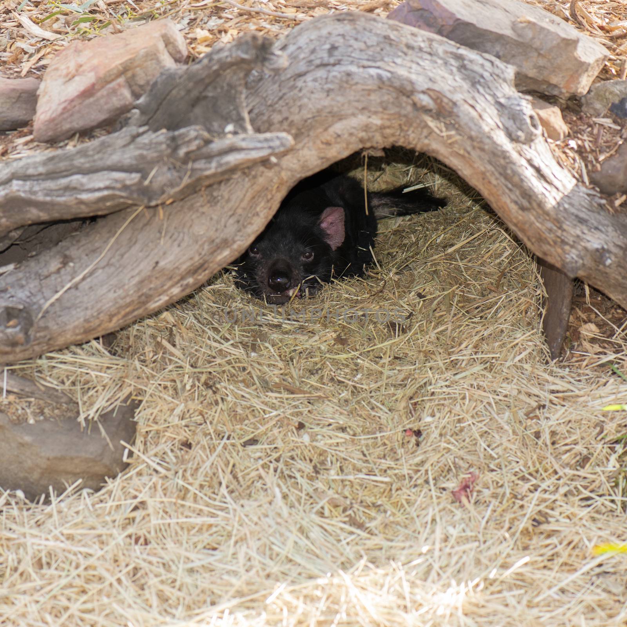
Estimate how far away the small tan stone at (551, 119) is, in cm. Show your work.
Edge pixels: (536, 97), (558, 140)
Real size ≈ 24.6 cm
Apparent size = sqrt((558 - 536)^2 + (140 - 97)^2) = 48 px
Focal length ≈ 610 px
Distance = focal length * real size / apparent size = 610 * 24.6 / 48 = 312.6 cm
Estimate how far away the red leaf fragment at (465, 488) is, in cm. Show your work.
Edge pixels: (470, 471), (459, 502)
Real size ≈ 16.5 cm
Apparent size = sqrt((470 - 459)^2 + (502 - 471)^2) = 33 px
Distance = focal length * real size / apparent size = 610 * 16.5 / 33 = 305.0 cm
